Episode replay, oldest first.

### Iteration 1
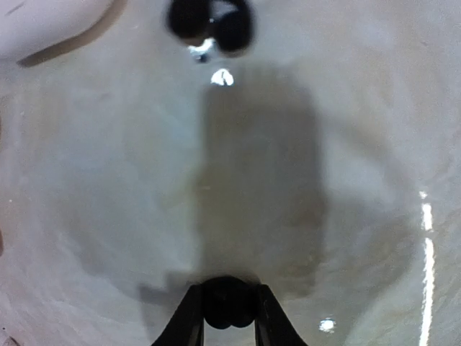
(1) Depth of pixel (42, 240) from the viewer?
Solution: 3.8in
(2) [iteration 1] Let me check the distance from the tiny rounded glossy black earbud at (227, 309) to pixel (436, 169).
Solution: 4.1in
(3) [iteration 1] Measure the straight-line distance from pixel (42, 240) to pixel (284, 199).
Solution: 4.6in

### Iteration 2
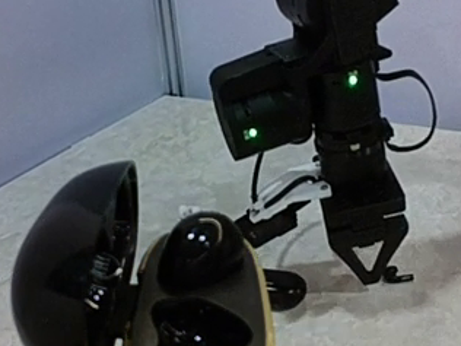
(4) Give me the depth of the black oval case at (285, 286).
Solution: 17.2in
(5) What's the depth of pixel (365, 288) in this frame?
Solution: 17.8in

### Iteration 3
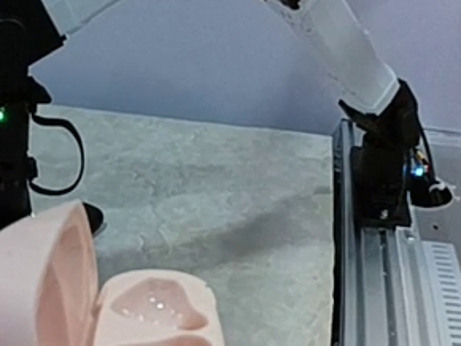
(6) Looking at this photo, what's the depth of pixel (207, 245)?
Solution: 22.6in
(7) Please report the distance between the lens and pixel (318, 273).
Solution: 21.4in
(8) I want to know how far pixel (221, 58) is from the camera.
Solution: 34.3in

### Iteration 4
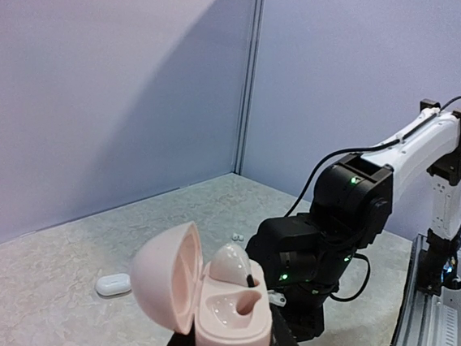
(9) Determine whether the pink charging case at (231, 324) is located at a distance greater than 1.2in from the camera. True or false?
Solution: True
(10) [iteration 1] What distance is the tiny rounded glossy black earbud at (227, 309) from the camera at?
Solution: 3.4in
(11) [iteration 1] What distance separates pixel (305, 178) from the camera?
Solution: 3.2in
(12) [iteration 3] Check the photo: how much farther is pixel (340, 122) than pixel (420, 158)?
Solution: 8.2in
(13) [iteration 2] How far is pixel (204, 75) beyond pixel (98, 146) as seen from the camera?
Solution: 9.0in
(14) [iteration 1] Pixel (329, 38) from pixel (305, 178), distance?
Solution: 2.0in
